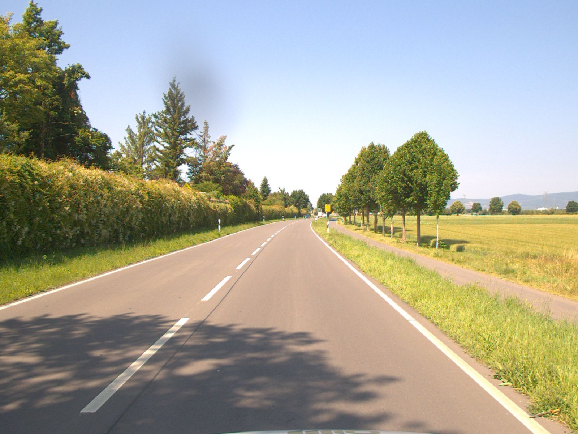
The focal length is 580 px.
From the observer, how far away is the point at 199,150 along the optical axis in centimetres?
7214

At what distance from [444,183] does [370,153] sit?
36.5m

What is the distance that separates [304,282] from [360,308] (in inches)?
145

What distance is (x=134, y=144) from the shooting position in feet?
229

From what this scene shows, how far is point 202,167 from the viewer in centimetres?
7121

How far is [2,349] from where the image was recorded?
6.78m

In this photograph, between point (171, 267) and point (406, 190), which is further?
point (406, 190)

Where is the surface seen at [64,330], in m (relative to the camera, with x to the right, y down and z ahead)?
(-3.01, 1.45, 7.91)

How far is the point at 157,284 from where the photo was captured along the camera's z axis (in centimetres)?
1303

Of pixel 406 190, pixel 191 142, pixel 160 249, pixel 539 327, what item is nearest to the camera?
pixel 539 327

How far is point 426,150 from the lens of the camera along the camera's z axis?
4472 centimetres

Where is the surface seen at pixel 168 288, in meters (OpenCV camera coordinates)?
(-2.53, 1.42, 12.31)

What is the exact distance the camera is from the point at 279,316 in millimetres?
8780

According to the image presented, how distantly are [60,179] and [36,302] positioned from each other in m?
8.83

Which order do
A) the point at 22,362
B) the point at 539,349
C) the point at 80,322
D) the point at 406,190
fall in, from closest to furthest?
the point at 539,349 < the point at 22,362 < the point at 80,322 < the point at 406,190

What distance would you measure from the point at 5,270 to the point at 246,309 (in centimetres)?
643

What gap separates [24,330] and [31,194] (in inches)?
381

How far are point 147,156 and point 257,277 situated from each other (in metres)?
59.3

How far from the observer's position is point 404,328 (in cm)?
797

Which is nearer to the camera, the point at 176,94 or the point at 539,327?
the point at 539,327

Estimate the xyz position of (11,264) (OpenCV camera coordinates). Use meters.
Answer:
(-6.82, 1.10, 14.50)

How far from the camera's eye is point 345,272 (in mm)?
15660

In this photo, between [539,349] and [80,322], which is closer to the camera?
[539,349]
